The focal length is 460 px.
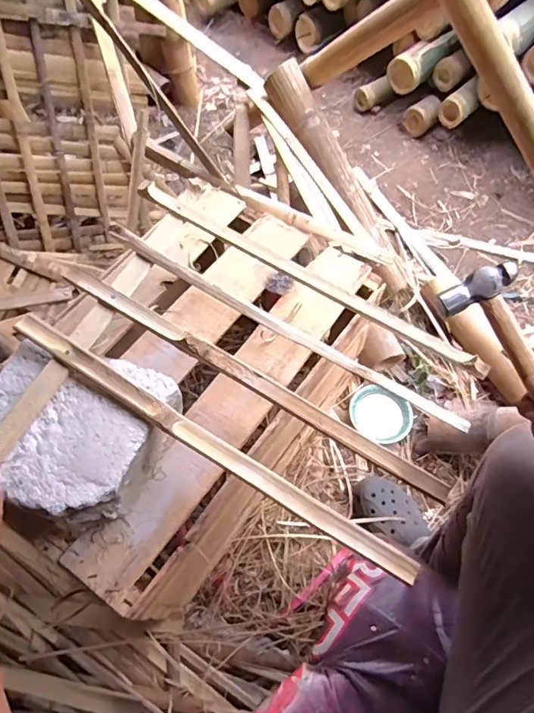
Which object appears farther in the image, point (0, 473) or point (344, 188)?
point (344, 188)

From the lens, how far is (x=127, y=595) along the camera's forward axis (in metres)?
0.517

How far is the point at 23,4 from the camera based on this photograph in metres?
0.904

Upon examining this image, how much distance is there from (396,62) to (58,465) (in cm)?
137.5

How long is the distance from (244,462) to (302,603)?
0.430 meters

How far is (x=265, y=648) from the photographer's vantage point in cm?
73.8

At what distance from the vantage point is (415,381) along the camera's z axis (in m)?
1.037

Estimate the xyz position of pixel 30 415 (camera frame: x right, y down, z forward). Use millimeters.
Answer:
(-261, 67, 525)

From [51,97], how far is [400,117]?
96.4 centimetres

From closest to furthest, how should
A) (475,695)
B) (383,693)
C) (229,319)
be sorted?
1. (475,695)
2. (383,693)
3. (229,319)

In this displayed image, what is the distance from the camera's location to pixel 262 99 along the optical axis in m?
1.026

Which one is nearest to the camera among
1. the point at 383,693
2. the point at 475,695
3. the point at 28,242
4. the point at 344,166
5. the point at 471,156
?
the point at 475,695

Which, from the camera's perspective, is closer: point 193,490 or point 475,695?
point 475,695

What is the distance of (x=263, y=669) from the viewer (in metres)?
0.717

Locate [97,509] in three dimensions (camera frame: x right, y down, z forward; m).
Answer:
(-0.186, 0.170, 0.508)

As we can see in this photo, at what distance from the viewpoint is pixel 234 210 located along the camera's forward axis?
80.8 cm

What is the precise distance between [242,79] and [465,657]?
112.0 centimetres

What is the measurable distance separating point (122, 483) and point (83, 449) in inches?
2.18

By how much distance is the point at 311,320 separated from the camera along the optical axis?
70.4 centimetres

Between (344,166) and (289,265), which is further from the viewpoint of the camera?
(344,166)

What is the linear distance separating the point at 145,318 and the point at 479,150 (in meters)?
1.227

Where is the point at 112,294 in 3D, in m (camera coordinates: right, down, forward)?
(-0.187, -0.073, 0.581)

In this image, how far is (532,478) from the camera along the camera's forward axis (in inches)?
17.49
